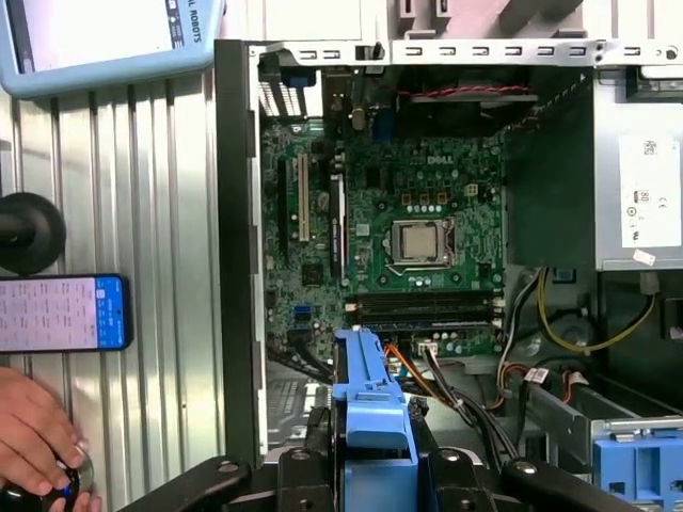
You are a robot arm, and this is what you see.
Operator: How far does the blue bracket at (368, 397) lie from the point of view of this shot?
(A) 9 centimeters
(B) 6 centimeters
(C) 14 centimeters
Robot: (C) 14 centimeters
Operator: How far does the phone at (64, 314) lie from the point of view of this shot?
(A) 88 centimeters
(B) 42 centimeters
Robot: (B) 42 centimeters
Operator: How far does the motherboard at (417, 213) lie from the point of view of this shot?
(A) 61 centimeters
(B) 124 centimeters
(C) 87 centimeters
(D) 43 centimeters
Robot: (D) 43 centimeters
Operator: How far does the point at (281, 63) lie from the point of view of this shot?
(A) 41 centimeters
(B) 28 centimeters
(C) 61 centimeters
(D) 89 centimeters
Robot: (B) 28 centimeters
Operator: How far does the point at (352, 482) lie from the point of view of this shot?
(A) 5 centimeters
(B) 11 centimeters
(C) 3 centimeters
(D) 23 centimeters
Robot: (B) 11 centimeters
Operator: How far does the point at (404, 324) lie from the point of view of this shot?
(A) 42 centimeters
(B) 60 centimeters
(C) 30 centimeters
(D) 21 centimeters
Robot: (A) 42 centimeters
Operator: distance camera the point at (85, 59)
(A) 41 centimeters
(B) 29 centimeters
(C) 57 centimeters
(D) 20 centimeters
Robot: (A) 41 centimeters
